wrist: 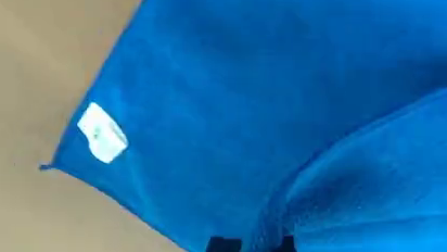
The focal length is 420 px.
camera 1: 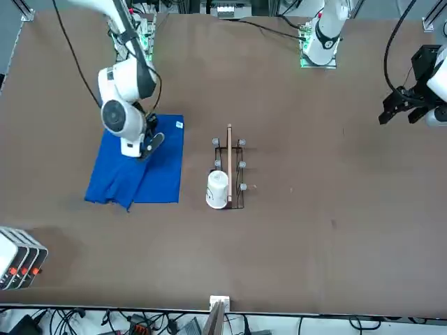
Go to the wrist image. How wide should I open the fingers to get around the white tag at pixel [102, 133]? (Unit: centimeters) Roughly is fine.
3
